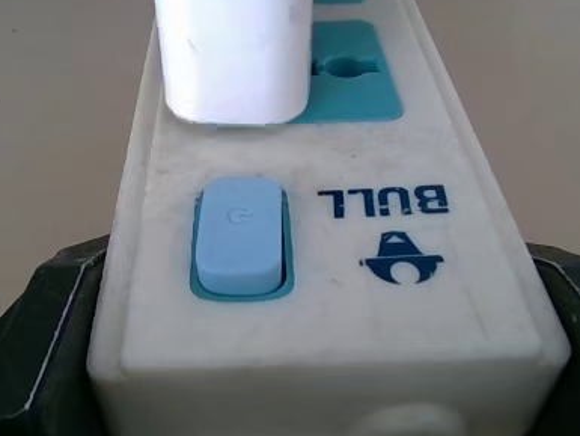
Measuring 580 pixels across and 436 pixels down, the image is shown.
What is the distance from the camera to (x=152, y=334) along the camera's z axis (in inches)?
2.65

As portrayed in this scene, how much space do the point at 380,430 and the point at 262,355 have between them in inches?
0.70

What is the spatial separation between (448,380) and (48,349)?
4.5 centimetres

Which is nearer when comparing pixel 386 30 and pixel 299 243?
pixel 299 243

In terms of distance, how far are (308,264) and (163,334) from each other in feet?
0.065

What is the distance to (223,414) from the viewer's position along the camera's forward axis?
7.0 centimetres

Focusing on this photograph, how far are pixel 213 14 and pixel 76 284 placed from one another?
0.131ft

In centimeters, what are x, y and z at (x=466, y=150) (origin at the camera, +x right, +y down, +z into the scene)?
(2.7, -1.0, 9.1)

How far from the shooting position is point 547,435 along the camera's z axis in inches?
2.92

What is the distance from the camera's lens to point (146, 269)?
0.074 m

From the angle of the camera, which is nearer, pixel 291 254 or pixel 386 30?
pixel 291 254

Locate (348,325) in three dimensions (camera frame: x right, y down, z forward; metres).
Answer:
(0.007, 0.012, 0.069)

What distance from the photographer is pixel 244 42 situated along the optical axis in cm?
8.2

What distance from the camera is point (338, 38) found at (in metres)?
0.109

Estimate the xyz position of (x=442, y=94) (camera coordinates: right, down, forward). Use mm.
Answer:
(25, -21, 101)

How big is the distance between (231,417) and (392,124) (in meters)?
0.050

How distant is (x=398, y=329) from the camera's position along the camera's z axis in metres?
0.069

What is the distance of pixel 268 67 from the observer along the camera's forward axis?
8.5cm

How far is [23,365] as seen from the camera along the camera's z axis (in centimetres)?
6.2

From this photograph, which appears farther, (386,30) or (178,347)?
(386,30)

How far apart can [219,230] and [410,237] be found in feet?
0.081
